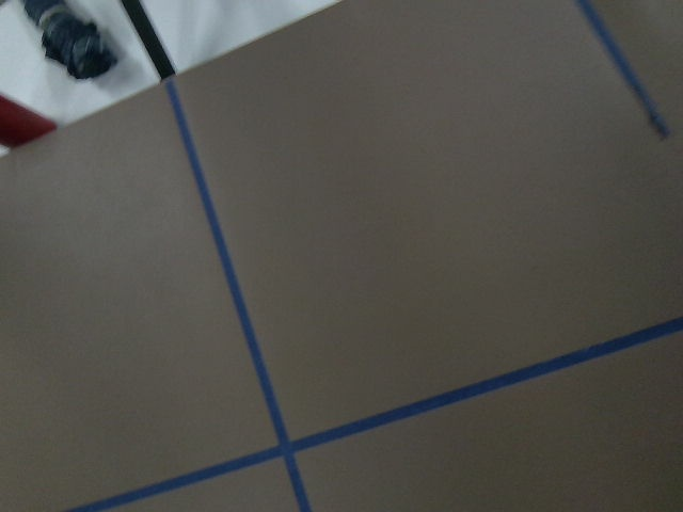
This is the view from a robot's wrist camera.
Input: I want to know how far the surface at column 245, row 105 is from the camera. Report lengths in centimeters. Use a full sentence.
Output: The range from the camera to the surface at column 245, row 105 is 47 cm.
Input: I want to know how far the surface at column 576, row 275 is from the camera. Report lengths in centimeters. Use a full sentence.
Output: The range from the camera to the surface at column 576, row 275 is 39 cm.
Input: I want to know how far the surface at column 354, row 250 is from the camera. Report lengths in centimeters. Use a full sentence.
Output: The range from the camera to the surface at column 354, row 250 is 43 cm.
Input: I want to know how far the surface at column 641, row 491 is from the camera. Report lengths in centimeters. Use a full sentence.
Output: The range from the camera to the surface at column 641, row 491 is 37 cm.
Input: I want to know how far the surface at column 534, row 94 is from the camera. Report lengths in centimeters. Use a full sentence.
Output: The range from the camera to the surface at column 534, row 94 is 42 cm.
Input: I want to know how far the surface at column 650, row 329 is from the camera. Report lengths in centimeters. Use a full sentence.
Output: The range from the camera to the surface at column 650, row 329 is 38 cm.
